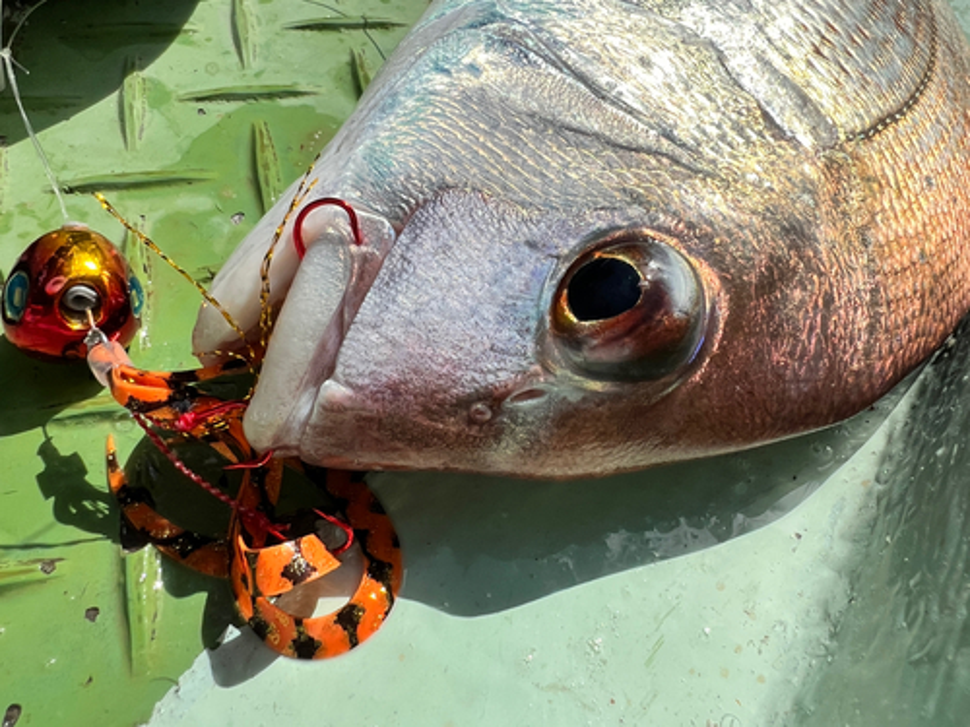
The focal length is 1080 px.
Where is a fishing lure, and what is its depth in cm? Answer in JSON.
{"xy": [257, 518], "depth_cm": 18.9}
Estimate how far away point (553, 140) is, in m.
0.169
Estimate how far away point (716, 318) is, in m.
0.163
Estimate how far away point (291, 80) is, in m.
0.271
